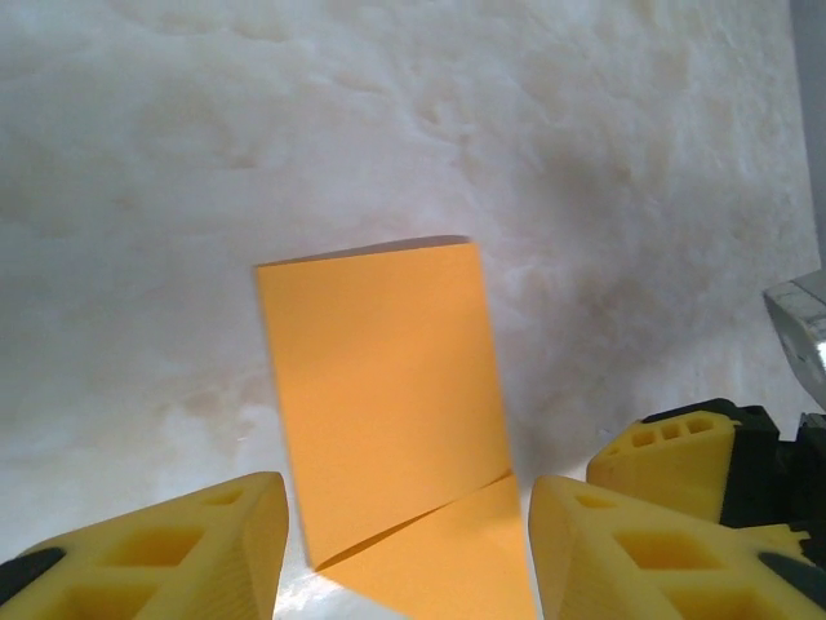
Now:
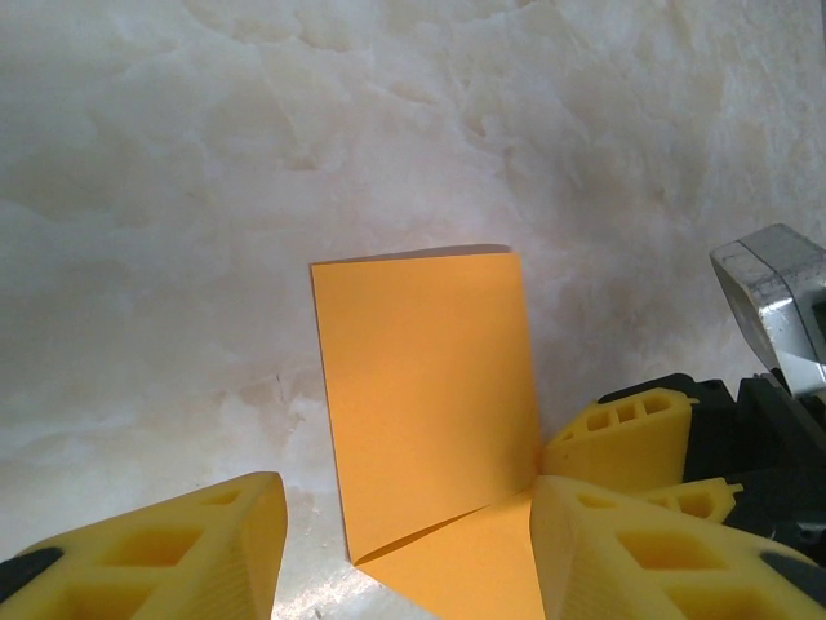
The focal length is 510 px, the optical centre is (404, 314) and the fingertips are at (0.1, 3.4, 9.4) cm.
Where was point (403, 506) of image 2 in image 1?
[365, 508]
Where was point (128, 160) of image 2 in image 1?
[46, 167]
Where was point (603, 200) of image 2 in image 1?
[566, 184]
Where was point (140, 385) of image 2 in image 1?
[74, 403]
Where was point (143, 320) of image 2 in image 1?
[72, 335]
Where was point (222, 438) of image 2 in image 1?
[167, 452]
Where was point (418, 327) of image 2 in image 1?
[374, 324]
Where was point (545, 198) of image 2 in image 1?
[504, 184]
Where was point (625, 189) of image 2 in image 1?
[588, 170]
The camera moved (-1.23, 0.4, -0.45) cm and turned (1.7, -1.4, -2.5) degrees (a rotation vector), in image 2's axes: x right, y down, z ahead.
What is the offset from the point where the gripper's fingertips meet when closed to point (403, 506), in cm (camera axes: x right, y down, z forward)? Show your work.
Match in image 1: (365, 508)
Lens distortion: small
With the camera's turn undone = (365, 508) rotated by (-1.7, 1.4, 2.5) degrees = (368, 524)
Shift in x = 368 − 403 = -35 px
Pixels from centre = 368 − 404 = -36 px
Depth = (focal length × move right − pixels from centre × move ahead) ÷ shift = (510 × (-1.23) − (-36) × (-0.45)) ÷ (-35) = (-627.3 − 16.2) ÷ (-35) = -643.5 ÷ (-35) = 18.4 cm
Right of the camera = (x − centre x) × depth ÷ focal length = (403 − 404) × 18.4 ÷ 510 = 0.0 cm
Down from the camera = (y − centre y) × depth ÷ focal length = (506 − 314) × 18.4 ÷ 510 = 6.9 cm
From the fingertips = (right, down, depth) − fingertips = (0.0, 6.9, 18.4) − (0.1, 3.4, 9.4) = (-0.1, 3.5, 9.0) cm
Is that point where the fingertips would close? no
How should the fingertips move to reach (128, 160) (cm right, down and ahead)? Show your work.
Match in image 1: (46, 167)
Lens distortion: small
With the camera's turn undone = (46, 167) rotated by (-1.7, 1.4, 2.5) degrees = (73, 171)
Shift in x = 73 − 128 = -55 px
Pixels from centre = 73 − 404 = -331 px
Depth = (focal length × move right − pixels from centre × move ahead) ÷ shift = (510 × (-1.23) − (-331) × (-0.45)) ÷ (-55) = (-627.3 − 148.95) ÷ (-55) = -776.25 ÷ (-55) = 14.1 cm
Right of the camera = (x − centre x) × depth ÷ focal length = (128 − 404) × 14.1 ÷ 510 = -7.6 cm
Down from the camera = (y − centre y) × depth ÷ focal length = (160 − 314) × 14.1 ÷ 510 = -4.3 cm
From the fingertips = (right, down, depth) − fingertips = (-7.6, -4.3, 14.1) − (0.1, 3.4, 9.4) = (-7.7, -7.7, 4.7) cm
Is that point where the fingertips would close? no
